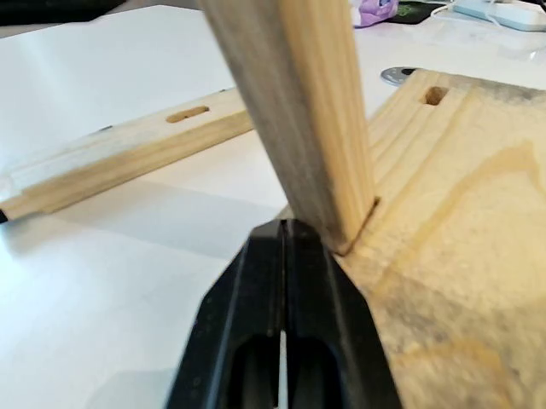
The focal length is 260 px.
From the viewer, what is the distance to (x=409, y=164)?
129 mm

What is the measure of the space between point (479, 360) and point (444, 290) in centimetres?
2.1

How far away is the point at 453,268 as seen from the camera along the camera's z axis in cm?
8.9

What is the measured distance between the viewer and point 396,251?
96 millimetres

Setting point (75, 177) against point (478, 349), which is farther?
point (75, 177)

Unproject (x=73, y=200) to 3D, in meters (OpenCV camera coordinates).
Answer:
(-0.124, -0.010, 0.158)

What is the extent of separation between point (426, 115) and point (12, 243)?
0.819 feet

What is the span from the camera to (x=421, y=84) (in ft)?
0.613

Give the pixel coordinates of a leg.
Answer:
(294, 101)

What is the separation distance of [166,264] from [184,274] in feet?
0.042

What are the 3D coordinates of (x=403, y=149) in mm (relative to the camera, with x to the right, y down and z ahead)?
(67, -36, 138)

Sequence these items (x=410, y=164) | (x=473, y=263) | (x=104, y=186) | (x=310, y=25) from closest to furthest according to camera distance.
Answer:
(x=310, y=25) < (x=473, y=263) < (x=410, y=164) < (x=104, y=186)

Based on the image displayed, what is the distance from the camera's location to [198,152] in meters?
0.190

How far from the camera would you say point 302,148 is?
0.074 meters

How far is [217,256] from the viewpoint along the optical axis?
128mm

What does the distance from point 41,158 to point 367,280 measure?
0.201 m

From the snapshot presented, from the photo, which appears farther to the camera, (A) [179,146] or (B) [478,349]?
(A) [179,146]

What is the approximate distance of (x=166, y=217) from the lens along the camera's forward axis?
0.149m
